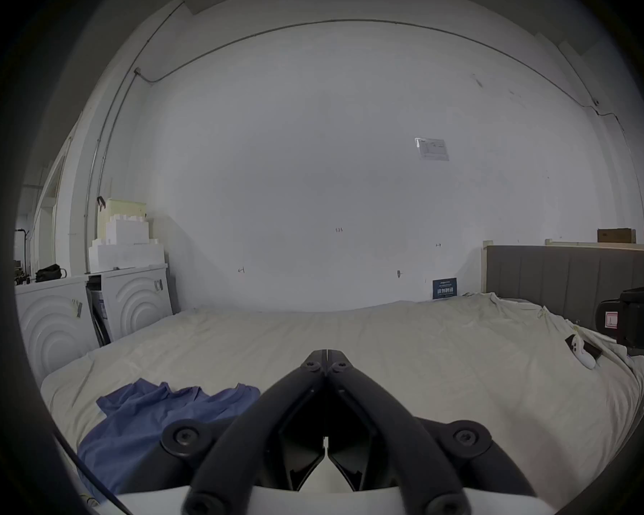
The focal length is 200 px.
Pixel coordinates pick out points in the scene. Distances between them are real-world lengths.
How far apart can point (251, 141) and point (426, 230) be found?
127.8cm

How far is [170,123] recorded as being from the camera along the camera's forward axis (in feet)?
4.191

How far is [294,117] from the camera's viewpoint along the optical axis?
1.165m

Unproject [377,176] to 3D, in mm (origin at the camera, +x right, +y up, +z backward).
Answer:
(329, 487, -1134)

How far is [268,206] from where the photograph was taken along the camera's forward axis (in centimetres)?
121.1

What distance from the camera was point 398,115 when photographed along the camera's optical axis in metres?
1.089

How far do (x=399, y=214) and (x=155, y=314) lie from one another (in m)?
1.670

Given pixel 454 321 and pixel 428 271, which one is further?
pixel 428 271

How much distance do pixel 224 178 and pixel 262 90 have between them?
0.756 m

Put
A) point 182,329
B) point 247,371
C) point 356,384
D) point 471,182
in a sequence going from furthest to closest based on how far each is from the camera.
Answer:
point 471,182
point 182,329
point 247,371
point 356,384

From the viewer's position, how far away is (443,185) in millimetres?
1087

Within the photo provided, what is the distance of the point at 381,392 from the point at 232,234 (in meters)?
1.337

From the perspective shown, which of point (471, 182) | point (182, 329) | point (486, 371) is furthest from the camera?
point (471, 182)

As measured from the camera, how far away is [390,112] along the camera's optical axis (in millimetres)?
1093

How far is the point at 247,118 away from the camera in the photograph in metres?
1.197

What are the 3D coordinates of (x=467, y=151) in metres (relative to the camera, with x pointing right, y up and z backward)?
(0.990, 0.737, -1.044)

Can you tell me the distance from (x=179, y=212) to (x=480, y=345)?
1885 mm

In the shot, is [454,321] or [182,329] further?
[182,329]

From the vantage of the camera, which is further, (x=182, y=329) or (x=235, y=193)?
(x=235, y=193)

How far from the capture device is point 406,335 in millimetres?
680

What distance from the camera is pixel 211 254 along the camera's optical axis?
126.9cm

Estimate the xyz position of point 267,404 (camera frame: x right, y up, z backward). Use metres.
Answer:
(-0.020, -0.054, -0.060)

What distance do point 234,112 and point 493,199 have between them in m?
1.971
